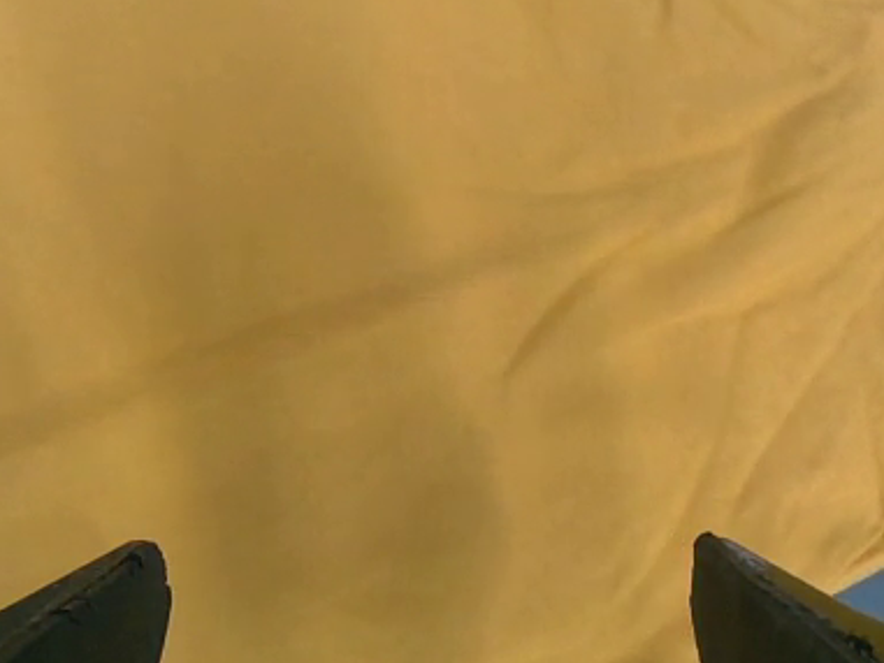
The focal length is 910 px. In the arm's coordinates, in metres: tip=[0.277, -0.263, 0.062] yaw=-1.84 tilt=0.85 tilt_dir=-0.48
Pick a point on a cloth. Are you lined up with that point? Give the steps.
Cloth: at (414, 258)
Spot straight below the gripper: (380, 529)
Offset right in the image ≈ 0.006 m
Offset up in the image ≈ 0.056 m
Image right, in the arm's axes = (cos(yaw), sin(yaw)) = (cos(-1.84), sin(-1.84)) = (-0.266, -0.964)
Image up, in the arm's axes = (-sin(yaw), cos(yaw)) = (0.964, -0.266)
Move = offset right × image right + offset up × image up = 0.006 × (-0.266, -0.964) + 0.056 × (0.964, -0.266) = (0.052, -0.021) m
Goal = tip + move = (0.277, -0.263) + (0.052, -0.021) = (0.329, -0.284) m
Distance to move = √(0.052² + (-0.021)²) = 0.056 m
Lined up (within 0.02 m)? 0.056 ≥ 0.02, so no
